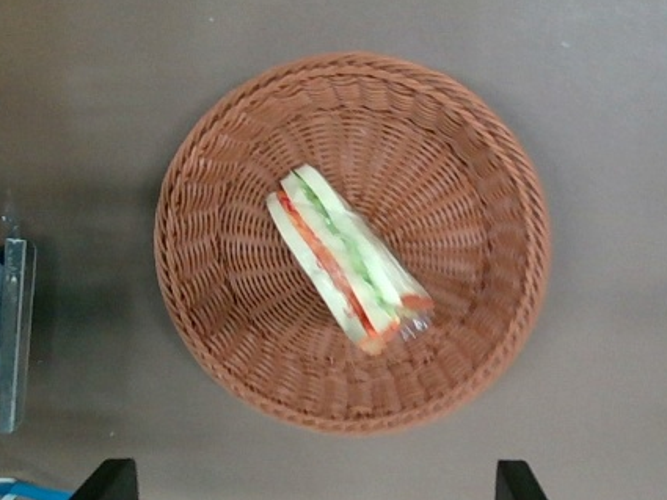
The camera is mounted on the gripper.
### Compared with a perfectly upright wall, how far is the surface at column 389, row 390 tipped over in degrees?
35

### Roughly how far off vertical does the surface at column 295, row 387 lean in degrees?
34

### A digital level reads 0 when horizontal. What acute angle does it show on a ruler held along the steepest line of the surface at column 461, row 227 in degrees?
9

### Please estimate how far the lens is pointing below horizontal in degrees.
74

